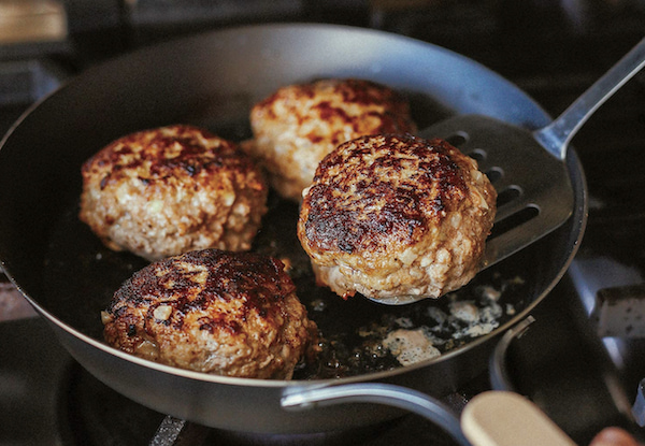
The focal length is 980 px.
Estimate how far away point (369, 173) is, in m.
0.415
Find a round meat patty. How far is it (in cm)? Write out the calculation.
Location: (213, 316)
Endpoints: (108, 307), (314, 325)
Size in pixels = √((314 - 108)² + (325 - 307)²) = 207 px
Actual size ≈ 8.2 cm
Depth = focal length · actual size / size in pixels = 980 · 8.2 / 207 = 38.8 cm
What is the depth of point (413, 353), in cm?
42.0
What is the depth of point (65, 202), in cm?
49.0
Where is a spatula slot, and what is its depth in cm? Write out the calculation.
Location: (514, 220)
Endpoints: (488, 235), (539, 207)
Size in pixels = √((539 - 488)² + (235 - 207)²) = 58 px
Actual size ≈ 2.9 cm
Depth = focal length · actual size / size in pixels = 980 · 2.9 / 58 = 49.0 cm
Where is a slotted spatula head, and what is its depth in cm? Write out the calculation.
Location: (513, 180)
Endpoints: (471, 115), (546, 233)
Size in pixels = √((546 - 471)² + (233 - 115)²) = 140 px
Actual size ≈ 6.6 cm
Depth = focal length · actual size / size in pixels = 980 · 6.6 / 140 = 46.2 cm
